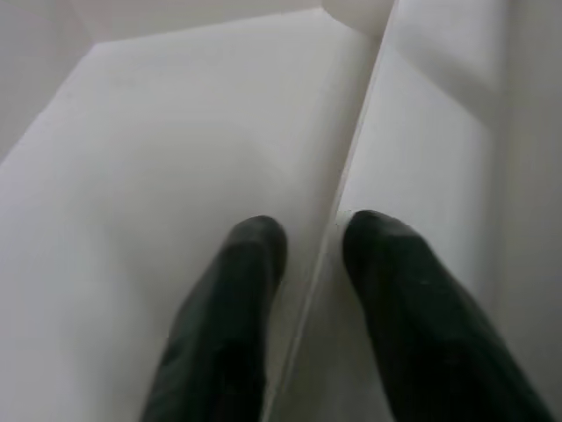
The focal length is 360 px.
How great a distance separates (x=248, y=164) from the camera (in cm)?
14.4

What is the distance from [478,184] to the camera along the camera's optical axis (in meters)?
0.115

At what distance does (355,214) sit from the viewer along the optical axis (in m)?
0.093

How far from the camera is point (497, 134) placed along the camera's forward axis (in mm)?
125

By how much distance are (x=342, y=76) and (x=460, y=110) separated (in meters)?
0.055

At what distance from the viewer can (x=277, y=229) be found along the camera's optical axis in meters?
0.089

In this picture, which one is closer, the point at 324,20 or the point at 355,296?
the point at 355,296

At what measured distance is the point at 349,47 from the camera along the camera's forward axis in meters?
0.173

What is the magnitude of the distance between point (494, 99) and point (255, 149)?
94 millimetres

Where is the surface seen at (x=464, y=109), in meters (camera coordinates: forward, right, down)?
(0.132, 0.067, -0.037)

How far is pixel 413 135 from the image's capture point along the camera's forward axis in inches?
4.92

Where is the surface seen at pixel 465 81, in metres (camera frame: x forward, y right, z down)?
(0.139, 0.071, -0.050)

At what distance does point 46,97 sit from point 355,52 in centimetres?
19.9

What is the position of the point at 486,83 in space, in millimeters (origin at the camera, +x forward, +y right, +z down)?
(138, 79, -49)

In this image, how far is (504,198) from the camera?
4.34 inches

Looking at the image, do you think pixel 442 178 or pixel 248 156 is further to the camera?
pixel 248 156

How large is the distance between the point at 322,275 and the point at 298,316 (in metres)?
0.012

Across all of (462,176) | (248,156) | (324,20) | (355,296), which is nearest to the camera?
(355,296)

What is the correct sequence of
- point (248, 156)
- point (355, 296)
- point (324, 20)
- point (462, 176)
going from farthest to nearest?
point (324, 20), point (248, 156), point (462, 176), point (355, 296)

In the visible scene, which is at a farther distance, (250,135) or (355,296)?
(250,135)

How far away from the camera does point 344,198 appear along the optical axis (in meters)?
0.109

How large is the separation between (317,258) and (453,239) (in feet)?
0.137

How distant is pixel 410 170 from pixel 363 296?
5.8cm
